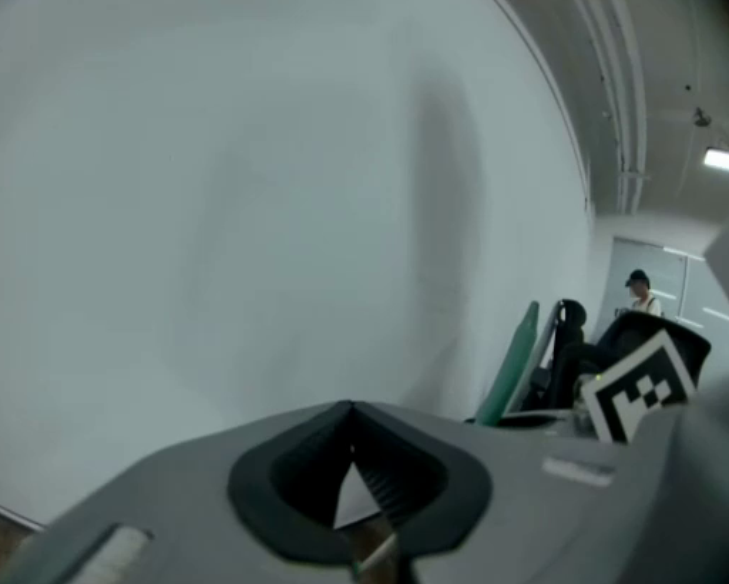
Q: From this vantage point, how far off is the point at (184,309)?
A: 204 millimeters from the camera.
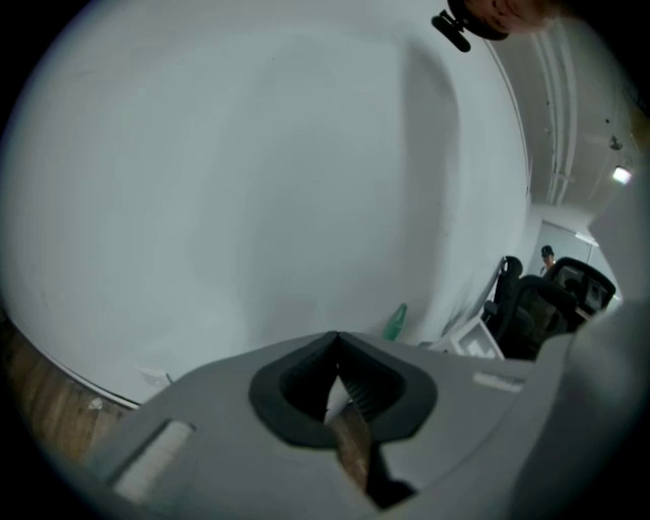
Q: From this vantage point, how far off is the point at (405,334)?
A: 456 millimeters from the camera.
